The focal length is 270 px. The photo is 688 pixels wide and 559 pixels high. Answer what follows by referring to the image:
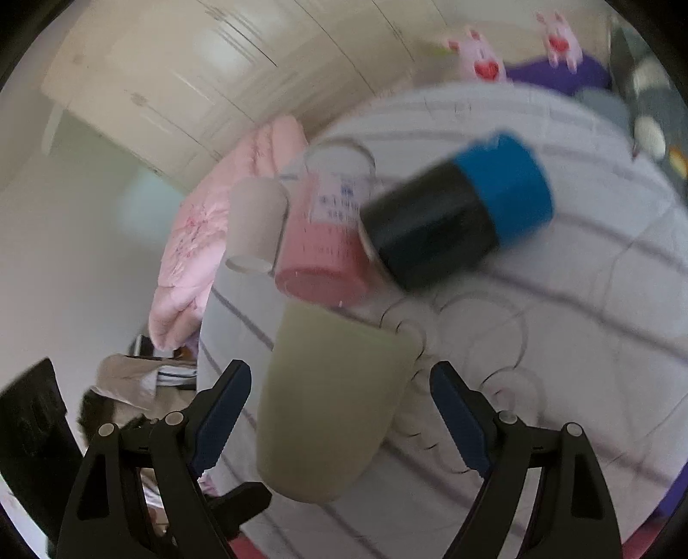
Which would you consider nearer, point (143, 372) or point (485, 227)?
point (485, 227)

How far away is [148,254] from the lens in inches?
90.13

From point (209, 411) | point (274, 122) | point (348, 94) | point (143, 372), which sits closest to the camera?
point (209, 411)

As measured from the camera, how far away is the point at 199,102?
4.157ft

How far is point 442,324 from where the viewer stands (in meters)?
0.155

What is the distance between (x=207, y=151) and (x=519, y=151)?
2.105m

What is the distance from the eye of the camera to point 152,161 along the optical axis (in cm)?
149.8

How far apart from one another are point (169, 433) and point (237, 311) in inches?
9.33

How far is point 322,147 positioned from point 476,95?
193mm

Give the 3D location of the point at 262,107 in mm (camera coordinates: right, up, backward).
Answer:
(-526, 1288, -1433)

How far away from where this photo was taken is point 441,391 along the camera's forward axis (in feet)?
0.321

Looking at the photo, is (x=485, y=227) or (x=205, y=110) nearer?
(x=485, y=227)

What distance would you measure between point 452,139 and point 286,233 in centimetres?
17.9

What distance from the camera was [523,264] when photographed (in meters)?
0.135

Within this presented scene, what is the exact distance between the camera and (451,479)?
11.3cm

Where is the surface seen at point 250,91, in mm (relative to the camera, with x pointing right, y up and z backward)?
(-597, 1363, -1315)

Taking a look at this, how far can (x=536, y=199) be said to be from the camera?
10.2 centimetres

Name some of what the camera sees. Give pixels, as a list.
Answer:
- cup (330, 400)
